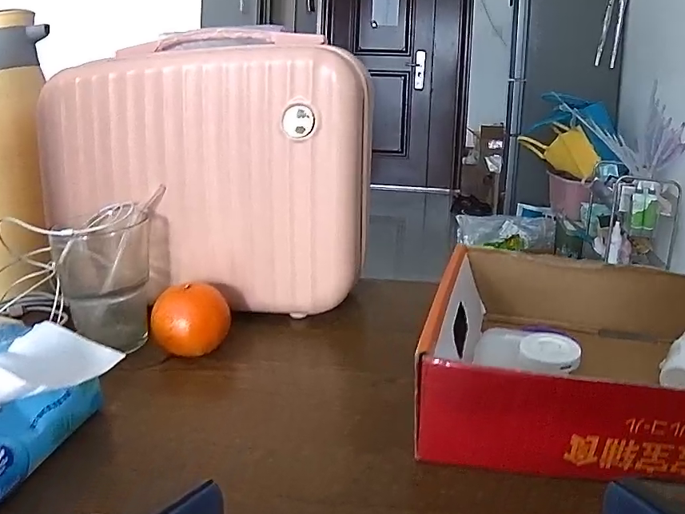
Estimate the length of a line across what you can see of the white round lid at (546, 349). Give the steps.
True span ≈ 4.0 cm
Edge pixels: (520, 344), (580, 356)
Span in pixels = √((580 − 520)² + (356 − 344)²) = 61 px
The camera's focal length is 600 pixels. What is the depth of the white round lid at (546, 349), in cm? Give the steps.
Depth = focal length × true span / span in pixels = 600 × 4.0 / 61 = 39.3 cm
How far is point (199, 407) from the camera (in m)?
0.393
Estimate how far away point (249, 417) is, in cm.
38.8
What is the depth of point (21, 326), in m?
0.356
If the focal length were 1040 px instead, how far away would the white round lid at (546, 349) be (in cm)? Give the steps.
Depth = focal length × true span / span in pixels = 1040 × 4.0 / 61 = 68.2 cm
